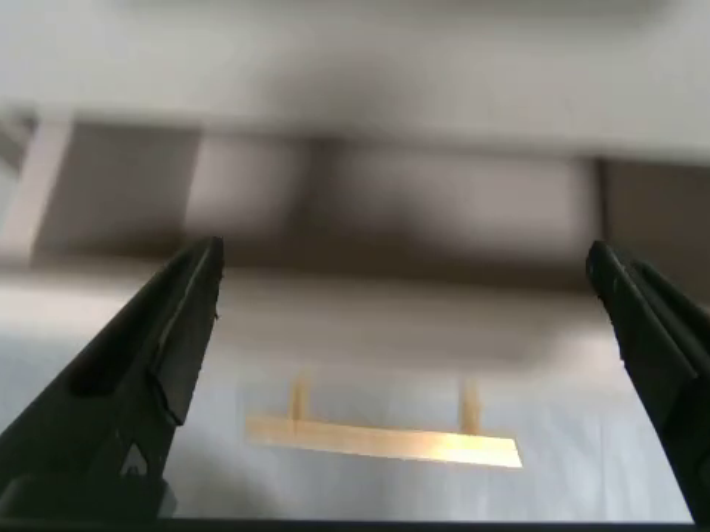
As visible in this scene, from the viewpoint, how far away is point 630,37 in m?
0.149

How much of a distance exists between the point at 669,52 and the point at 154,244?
0.311 meters

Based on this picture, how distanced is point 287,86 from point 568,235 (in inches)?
10.65

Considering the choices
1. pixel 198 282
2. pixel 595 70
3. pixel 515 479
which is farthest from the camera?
pixel 515 479

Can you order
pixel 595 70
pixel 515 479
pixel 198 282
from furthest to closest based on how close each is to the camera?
pixel 515 479 > pixel 595 70 > pixel 198 282

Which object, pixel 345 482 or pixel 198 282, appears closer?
pixel 198 282

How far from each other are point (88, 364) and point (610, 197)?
0.370 metres

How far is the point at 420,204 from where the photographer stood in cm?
38.6

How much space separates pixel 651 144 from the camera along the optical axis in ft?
0.641

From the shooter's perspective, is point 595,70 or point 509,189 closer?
point 595,70

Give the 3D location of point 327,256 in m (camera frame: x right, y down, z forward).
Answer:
(-0.021, -0.008, 0.382)

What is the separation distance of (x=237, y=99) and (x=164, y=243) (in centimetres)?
19.2

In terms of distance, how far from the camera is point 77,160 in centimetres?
25.7

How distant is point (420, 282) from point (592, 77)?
0.222m

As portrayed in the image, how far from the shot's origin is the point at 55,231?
24.8 centimetres

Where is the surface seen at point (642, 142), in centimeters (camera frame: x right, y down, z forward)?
(11.9, -5.1, 19.5)

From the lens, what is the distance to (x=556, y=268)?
1.203ft

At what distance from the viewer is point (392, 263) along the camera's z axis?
1.236ft

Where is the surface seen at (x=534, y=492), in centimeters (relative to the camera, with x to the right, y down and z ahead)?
(11.9, 15.1, 31.6)

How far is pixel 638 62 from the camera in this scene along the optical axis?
0.518 feet

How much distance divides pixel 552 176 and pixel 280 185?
0.221 metres

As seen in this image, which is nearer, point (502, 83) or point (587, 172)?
point (502, 83)

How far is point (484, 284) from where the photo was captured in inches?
14.50
